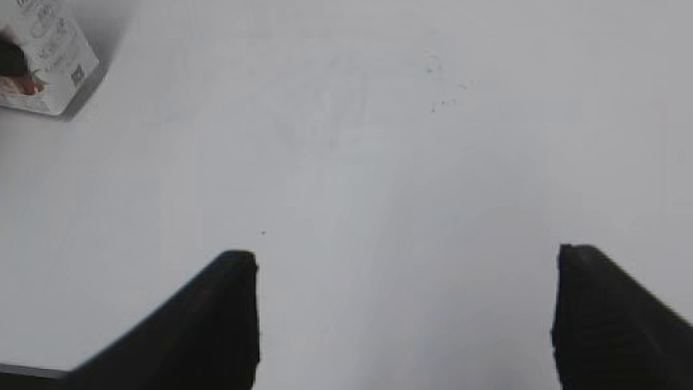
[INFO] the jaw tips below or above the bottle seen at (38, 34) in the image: below
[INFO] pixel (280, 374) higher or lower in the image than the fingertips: lower
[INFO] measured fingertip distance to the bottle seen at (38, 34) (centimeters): 37.5
